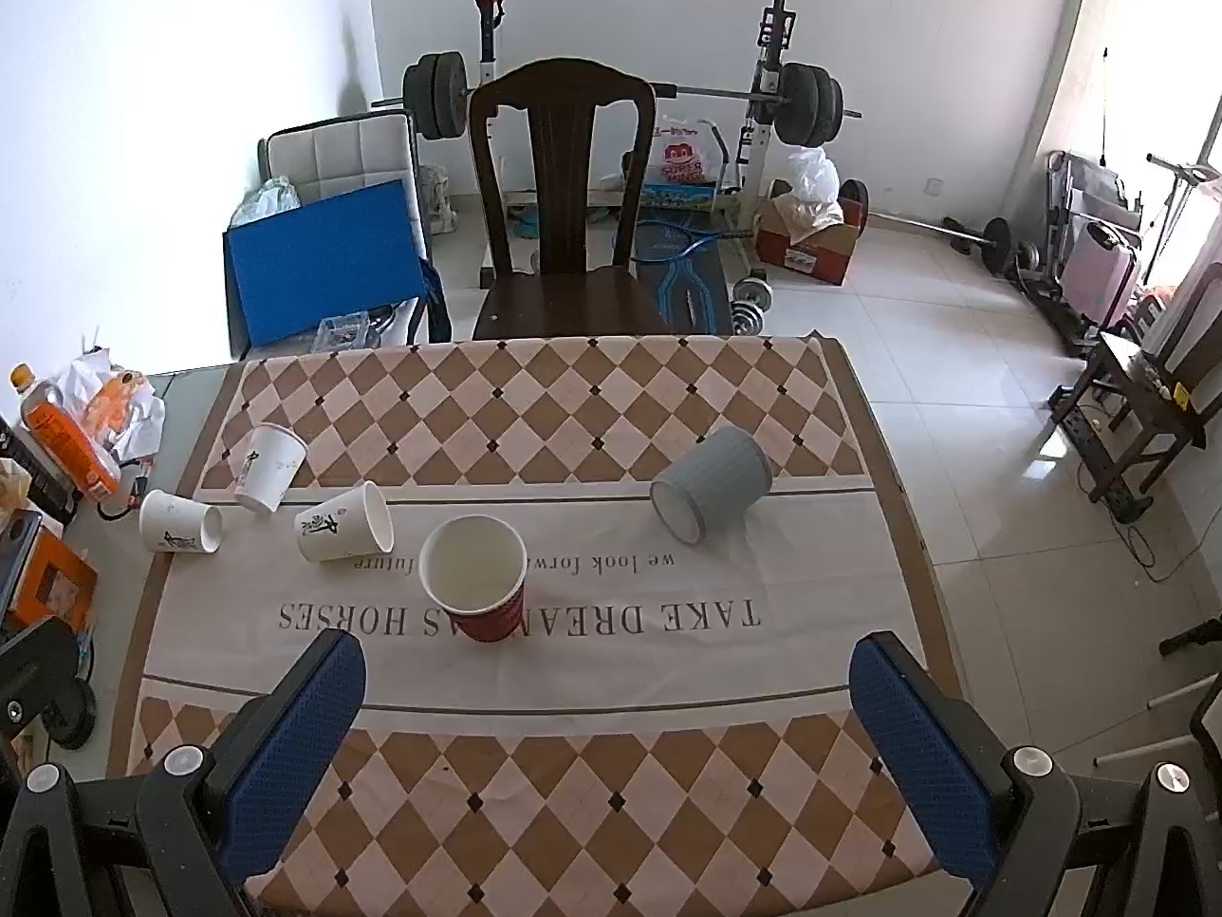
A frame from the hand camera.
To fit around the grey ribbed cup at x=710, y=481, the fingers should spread 8.3 centimetres.
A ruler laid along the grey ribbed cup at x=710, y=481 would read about 12.5 centimetres.
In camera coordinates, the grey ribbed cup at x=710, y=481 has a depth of 55.2 centimetres.
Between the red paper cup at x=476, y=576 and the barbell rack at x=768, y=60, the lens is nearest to the red paper cup.
